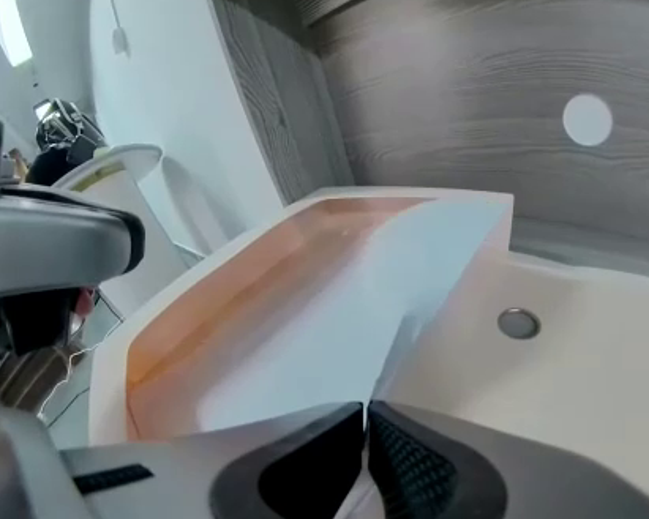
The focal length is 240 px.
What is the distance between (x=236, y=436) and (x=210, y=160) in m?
0.83

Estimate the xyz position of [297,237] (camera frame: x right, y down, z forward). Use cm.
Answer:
(-2.8, -2.3, 25.2)

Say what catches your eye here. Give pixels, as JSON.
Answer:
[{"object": "paper", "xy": [343, 305]}]

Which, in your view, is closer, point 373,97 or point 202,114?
point 373,97

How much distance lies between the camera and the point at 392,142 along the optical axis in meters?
0.30

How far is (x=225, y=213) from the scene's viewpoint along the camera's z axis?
2.943ft

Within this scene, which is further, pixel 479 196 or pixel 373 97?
pixel 373 97

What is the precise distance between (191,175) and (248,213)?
39.2 cm

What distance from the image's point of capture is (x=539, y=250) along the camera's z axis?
16.9cm

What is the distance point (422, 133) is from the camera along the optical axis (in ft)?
0.86

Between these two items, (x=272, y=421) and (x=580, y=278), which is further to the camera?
(x=580, y=278)

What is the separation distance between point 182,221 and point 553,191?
174.3 cm

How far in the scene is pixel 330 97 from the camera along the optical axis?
12.50 inches

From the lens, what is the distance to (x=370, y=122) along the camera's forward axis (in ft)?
0.99

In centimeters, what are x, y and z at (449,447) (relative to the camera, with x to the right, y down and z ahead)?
(3.6, 5.7, 5.3)

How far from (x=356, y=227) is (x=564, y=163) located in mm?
232

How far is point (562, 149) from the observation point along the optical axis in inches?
6.19

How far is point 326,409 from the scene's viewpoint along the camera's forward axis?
9.2 centimetres
